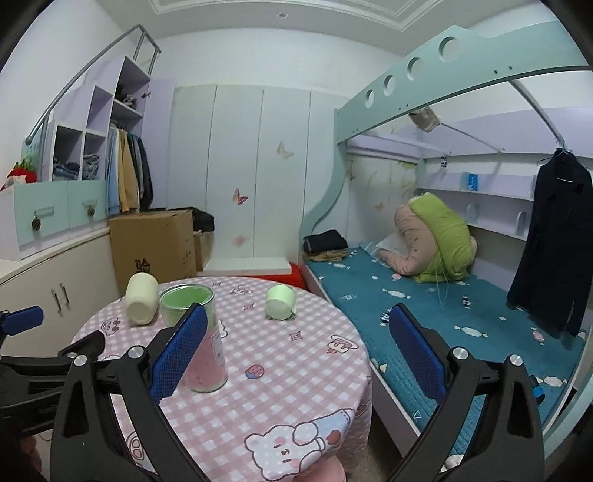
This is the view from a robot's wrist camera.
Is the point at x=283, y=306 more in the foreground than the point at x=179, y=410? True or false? False.
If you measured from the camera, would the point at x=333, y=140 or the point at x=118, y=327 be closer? The point at x=118, y=327.
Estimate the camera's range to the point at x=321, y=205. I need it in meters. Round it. 1.9 meters.
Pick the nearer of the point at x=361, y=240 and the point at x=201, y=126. The point at x=201, y=126.
